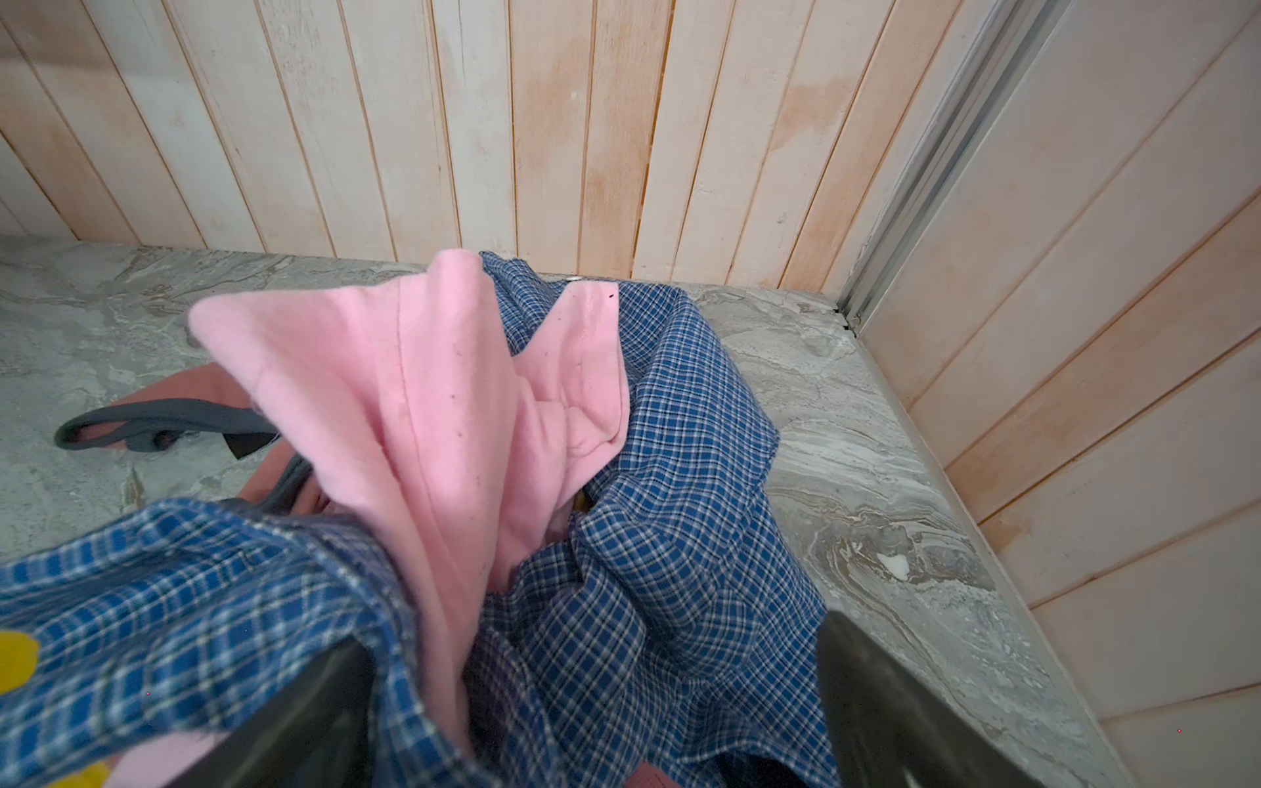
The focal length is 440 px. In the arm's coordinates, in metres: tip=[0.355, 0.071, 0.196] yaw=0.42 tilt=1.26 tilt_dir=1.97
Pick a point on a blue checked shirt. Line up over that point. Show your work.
Blue checked shirt: at (601, 635)
Going straight down, the gripper lands at: (582, 712)
Gap right in the picture ≈ 0.005 m
Gap up in the picture ≈ 0.019 m
Picture right, in the arm's axes = (cos(yaw), sin(yaw)) = (cos(0.42), sin(0.42)) = (0.913, 0.408)
Picture up, in the arm's axes = (-sin(yaw), cos(yaw)) = (-0.408, 0.913)
Move = gap right × picture right + gap up × picture up = 0.005 × (0.913, 0.408) + 0.019 × (-0.408, 0.913) = (-0.003, 0.019) m
Goal = tip + move = (0.355, 0.071) + (-0.003, 0.019) = (0.352, 0.090) m
Distance to move = √((-0.003)² + 0.019²) = 0.019 m
Lined up before the move (within 0.02 m)? 0.019 < 0.02, so yes
